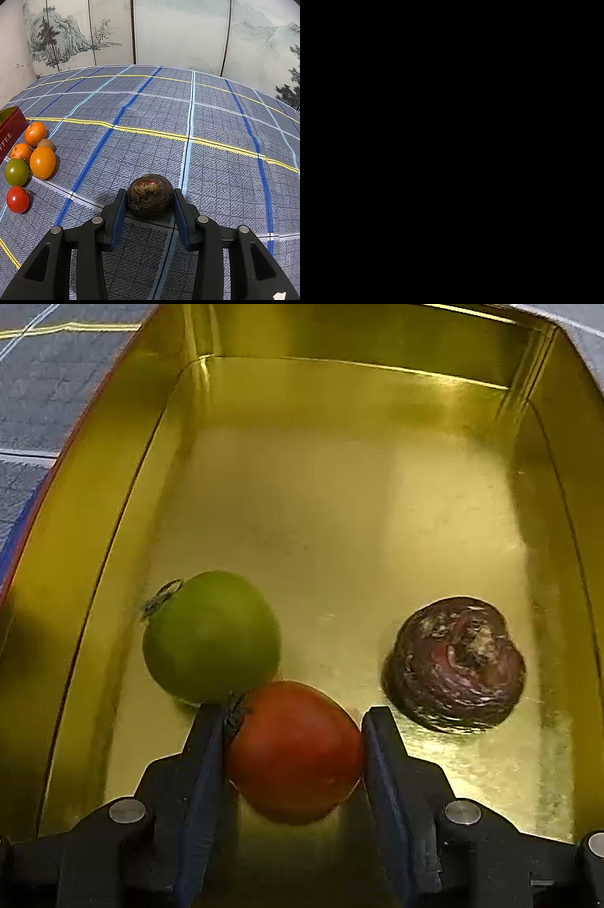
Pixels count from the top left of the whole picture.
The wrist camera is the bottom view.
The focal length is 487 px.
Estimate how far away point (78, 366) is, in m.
0.226
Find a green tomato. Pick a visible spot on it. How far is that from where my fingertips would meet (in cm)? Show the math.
Where the fingertips would meet: pixel (290, 718), depth ≈ 13.1 cm
Green tomato: pixel (212, 635), depth ≈ 10.9 cm
Ahead = object depth − fingertip depth = 10.9 − 13.1 = -2.2 cm
Right of the fingertips ≈ -1.8 cm
Down from the fingertips ≈ -2.5 cm
Distance = √(ahead² + right² + down²) = √((-2.2)² + (-1.8)² + (-2.5)²) = 3.8 cm
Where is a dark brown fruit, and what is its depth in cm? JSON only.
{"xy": [455, 664], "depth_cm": 12.3}
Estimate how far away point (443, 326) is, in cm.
19.0
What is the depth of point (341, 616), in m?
0.155
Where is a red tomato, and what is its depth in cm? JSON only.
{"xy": [295, 745], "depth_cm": 10.1}
